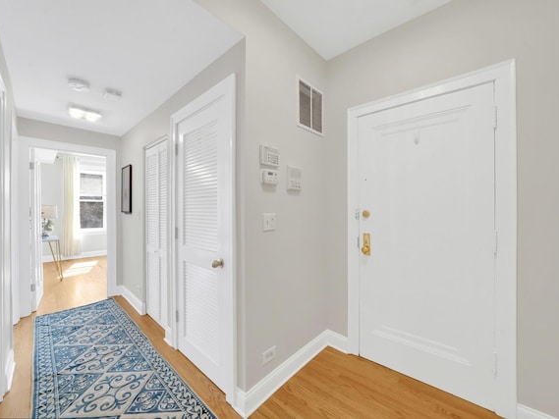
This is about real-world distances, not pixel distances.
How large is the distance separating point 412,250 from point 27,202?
12.9 feet

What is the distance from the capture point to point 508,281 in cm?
126

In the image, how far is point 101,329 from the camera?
88.5 inches

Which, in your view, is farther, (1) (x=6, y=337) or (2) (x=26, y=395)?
(1) (x=6, y=337)

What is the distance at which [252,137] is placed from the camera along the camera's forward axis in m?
1.44

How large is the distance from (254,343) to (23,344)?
2.03 metres

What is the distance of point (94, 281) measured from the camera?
13.2 ft

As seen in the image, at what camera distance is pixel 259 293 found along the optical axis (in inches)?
58.5

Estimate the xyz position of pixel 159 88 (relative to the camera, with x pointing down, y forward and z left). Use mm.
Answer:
(-1069, 2122, 1051)

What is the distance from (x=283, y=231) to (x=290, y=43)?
4.43ft

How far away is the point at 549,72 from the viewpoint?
1140mm

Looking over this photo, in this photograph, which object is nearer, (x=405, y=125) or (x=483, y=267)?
(x=483, y=267)

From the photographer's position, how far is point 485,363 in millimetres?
1335

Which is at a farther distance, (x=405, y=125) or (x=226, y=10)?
(x=405, y=125)

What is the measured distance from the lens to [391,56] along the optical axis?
5.45 ft

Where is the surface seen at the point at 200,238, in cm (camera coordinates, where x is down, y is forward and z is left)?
(22, 177, 57)

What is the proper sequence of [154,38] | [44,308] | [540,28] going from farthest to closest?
[44,308]
[154,38]
[540,28]

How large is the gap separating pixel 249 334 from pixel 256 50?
1737 mm

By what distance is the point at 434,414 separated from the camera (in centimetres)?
133

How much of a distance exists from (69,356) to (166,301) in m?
0.76

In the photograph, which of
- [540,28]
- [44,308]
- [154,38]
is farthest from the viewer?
[44,308]

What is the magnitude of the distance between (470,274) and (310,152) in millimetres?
1341

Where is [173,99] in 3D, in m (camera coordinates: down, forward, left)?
(-1.01, 2.20, 0.97)
